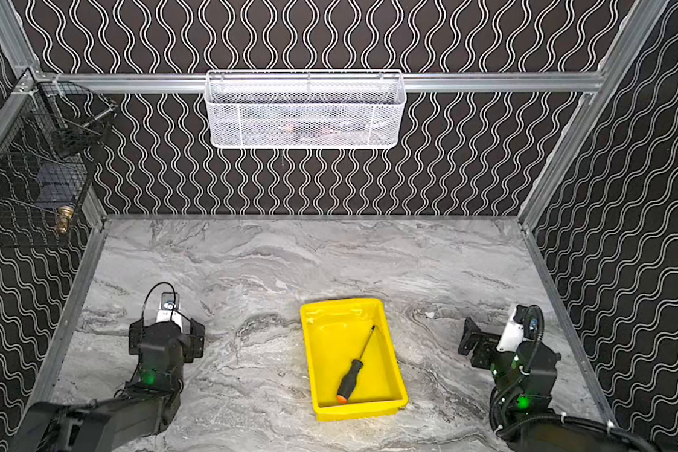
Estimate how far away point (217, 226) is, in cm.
120.9
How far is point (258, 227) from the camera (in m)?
1.21
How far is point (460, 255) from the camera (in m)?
1.16
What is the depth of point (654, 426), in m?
0.83
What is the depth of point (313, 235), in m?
1.19
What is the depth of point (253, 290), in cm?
108.1
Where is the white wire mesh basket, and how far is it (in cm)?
(313, 110), 61.4 cm
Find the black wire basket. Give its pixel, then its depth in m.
(32, 186), 0.958 m
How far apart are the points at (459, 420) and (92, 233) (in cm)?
104.1
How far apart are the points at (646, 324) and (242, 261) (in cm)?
84.5
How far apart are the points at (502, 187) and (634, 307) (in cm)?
44.7
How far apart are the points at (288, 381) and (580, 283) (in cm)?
70.9
